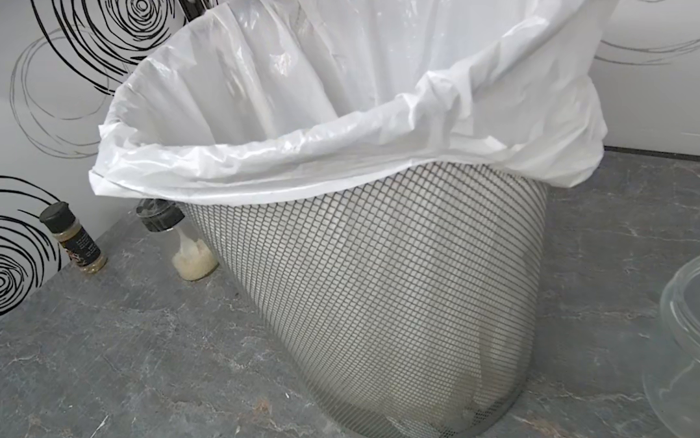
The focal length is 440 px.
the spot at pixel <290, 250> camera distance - 7.8 inches
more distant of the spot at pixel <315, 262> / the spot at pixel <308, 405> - the spot at pixel <308, 405>
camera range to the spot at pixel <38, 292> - 25.3 inches
